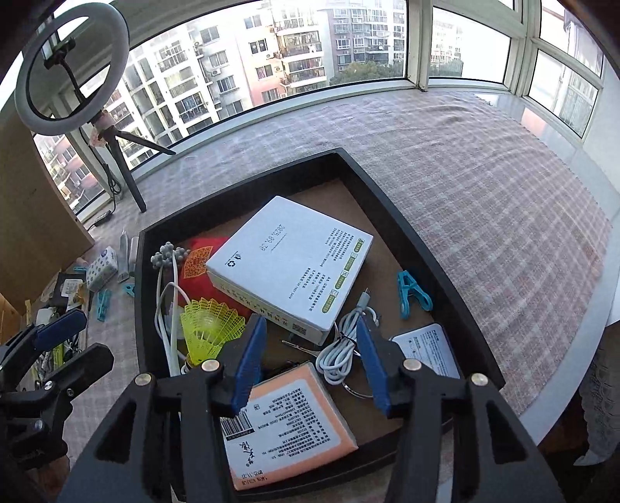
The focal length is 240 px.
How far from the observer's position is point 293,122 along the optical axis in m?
0.460

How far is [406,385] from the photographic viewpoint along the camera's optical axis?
69 mm

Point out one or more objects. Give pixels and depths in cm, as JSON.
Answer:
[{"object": "shuttlecock", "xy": [209, 321], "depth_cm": 19.2}, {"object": "blue clothespin", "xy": [404, 299], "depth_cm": 22.0}]

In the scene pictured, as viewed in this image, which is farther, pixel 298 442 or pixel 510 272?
pixel 510 272

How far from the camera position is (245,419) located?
151mm

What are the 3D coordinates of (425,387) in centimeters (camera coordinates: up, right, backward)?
(-4.2, 3.7, -6.3)

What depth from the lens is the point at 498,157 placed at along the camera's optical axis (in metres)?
0.347

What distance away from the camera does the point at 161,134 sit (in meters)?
0.426

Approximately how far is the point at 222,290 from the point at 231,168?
27.6cm

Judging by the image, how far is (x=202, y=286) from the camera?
0.224 m

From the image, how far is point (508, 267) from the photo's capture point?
0.764ft

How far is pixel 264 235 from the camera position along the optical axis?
222 mm

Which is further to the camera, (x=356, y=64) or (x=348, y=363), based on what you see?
(x=356, y=64)

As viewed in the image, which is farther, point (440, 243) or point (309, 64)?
point (309, 64)

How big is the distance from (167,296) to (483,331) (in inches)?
14.52

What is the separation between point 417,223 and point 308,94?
1.475 ft

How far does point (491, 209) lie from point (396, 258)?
196 mm

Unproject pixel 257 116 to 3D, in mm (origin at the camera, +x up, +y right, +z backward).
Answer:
(329, -124, -476)
